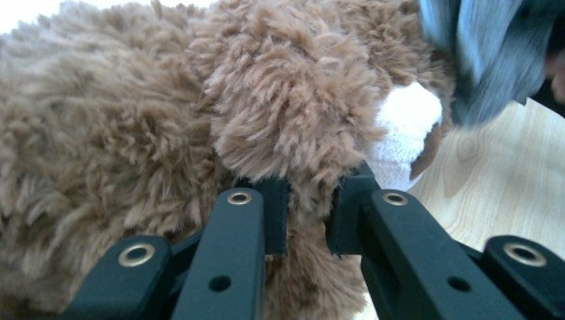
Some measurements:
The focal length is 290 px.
Which one is closer up, the spot at x=517, y=211 or the spot at x=535, y=108? Reply in plain English. -> Comparing the spot at x=517, y=211 with the spot at x=535, y=108, the nearer to the camera is the spot at x=517, y=211.
How far is the spot at x=67, y=159 from me, looking through this camera? In cm, please. Reply in plain English. -> The depth of the spot at x=67, y=159 is 9.2 centimeters.
how far away is the spot at x=193, y=147 from the camera in this shot
In cm, please. Reply in plain English. -> The spot at x=193, y=147 is at a depth of 9.7 centimeters.
